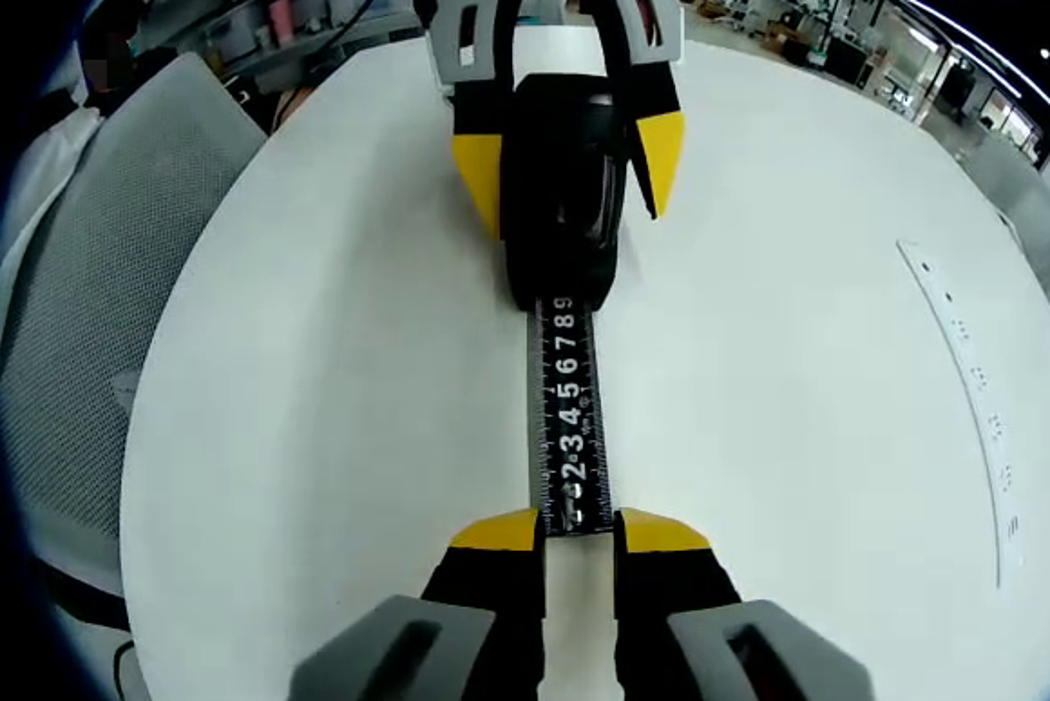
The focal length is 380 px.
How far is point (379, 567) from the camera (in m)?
0.108
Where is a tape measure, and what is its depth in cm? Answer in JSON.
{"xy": [574, 508], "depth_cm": 11.8}
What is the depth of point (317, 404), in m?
0.137
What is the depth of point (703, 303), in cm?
18.2
